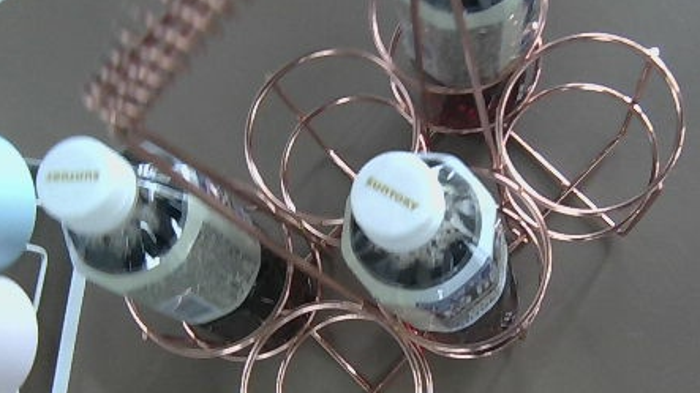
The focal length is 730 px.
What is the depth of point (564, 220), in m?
0.456
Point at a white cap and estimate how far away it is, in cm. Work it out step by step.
Pixel: (398, 202)
Edges: (398, 152), (398, 251)
Apparent size = 251 - 152 = 99 px
True size ~ 3.4 cm
Distance from the camera = focal length * true size / apparent size = 730 * 3.4 / 99 = 25.1 cm
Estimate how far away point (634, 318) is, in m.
0.445
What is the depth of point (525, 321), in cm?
42.3
